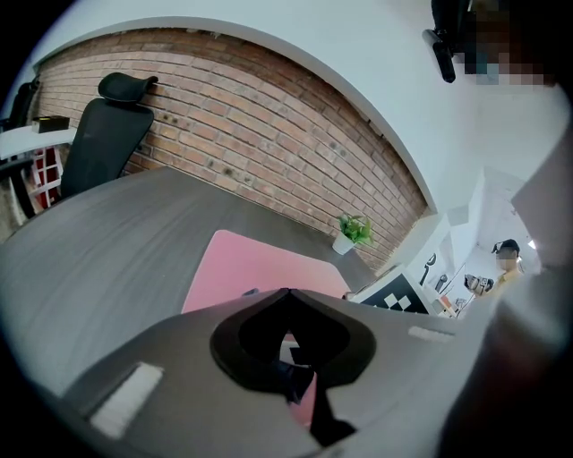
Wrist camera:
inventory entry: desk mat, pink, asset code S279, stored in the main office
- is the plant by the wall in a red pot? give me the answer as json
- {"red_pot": false, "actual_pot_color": "white"}
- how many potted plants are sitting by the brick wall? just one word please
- one
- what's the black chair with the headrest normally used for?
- it's normally used for sitting on, like when working at a desk.
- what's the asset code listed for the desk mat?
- the asset code listed for the desk mat is S279.
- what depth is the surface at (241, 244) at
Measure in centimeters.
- 34.1 cm
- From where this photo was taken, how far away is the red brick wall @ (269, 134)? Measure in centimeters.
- 52.8 cm
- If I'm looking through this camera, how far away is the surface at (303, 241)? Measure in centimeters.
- 56.7 cm
